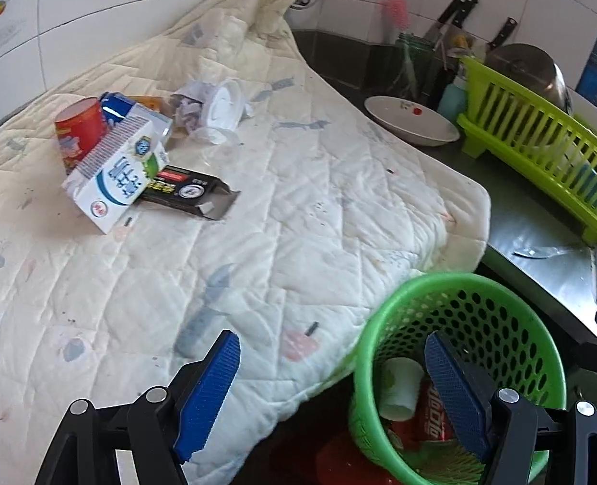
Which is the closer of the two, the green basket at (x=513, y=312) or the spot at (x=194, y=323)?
The spot at (x=194, y=323).

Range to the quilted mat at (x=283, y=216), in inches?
Approximately 11.6 inches.

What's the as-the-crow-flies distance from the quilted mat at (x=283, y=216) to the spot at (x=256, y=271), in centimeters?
Approximately 7.1 centimeters.

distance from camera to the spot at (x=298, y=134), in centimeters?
Approximately 41.5 centimeters.

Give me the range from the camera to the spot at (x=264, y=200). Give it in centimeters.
Approximately 31.1 centimeters.

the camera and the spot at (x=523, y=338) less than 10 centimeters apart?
Nope.

